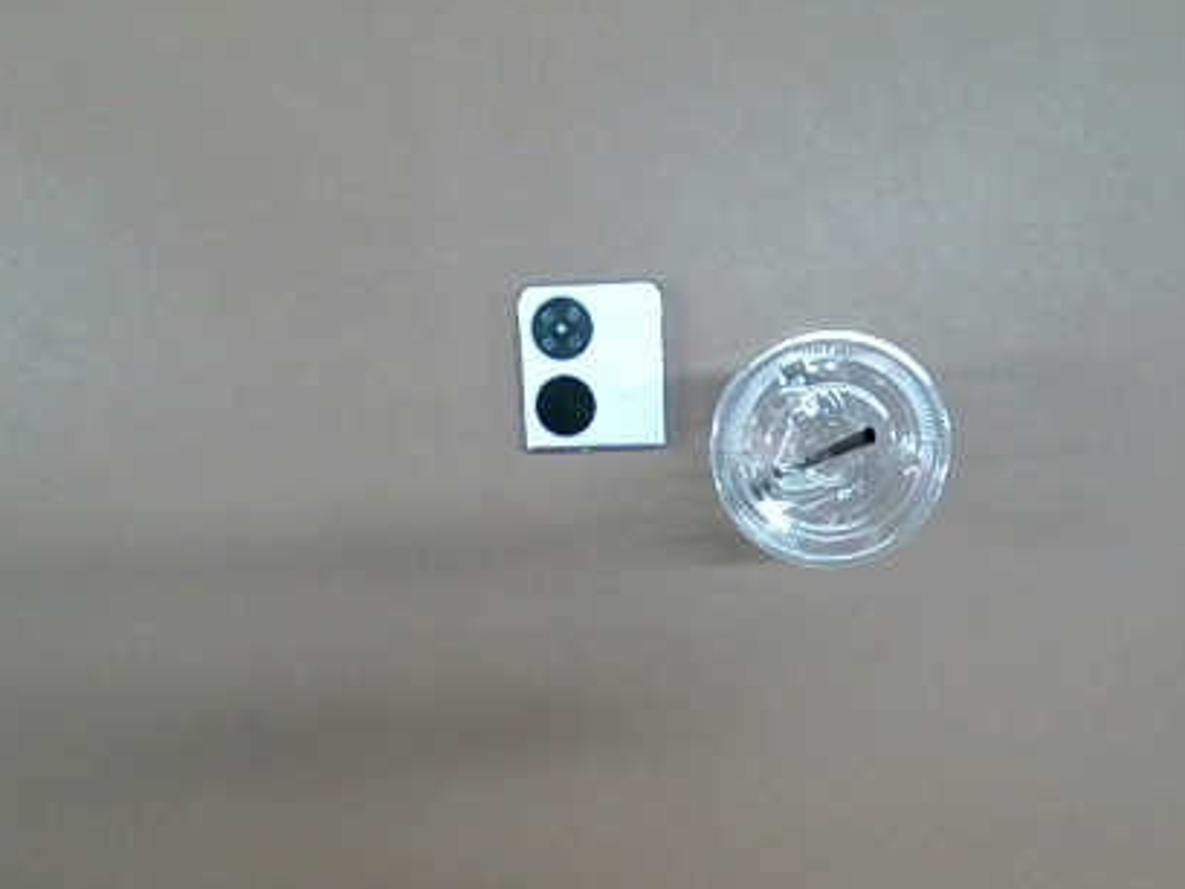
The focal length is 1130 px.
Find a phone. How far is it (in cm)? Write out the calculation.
Location: (595, 366)
Edge pixels: (589, 286), (596, 451)
Apparent size = √((596 − 589)² + (451 − 286)²) = 165 px
True size ≈ 8.6 cm
Depth = focal length × true size ÷ apparent size = 1130 × 8.6 ÷ 165 = 58.9 cm
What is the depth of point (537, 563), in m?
0.624
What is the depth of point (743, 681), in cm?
63.2
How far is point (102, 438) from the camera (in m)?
0.620
